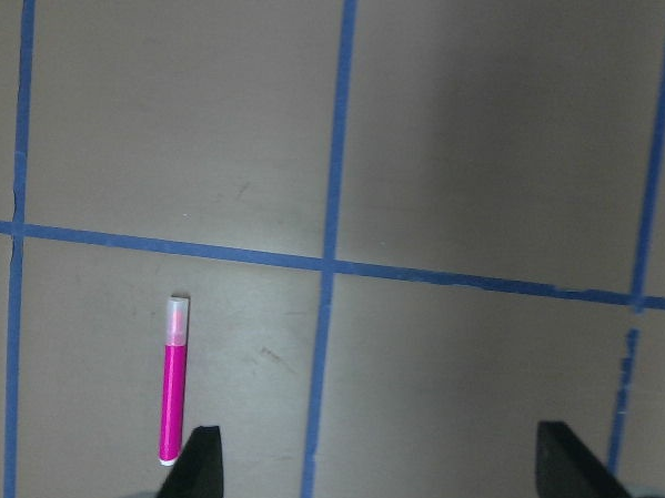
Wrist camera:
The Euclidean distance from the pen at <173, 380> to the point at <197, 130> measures 7.6in.
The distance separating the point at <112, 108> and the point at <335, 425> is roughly 11.8in.
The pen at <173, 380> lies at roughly 15.8in from the camera.
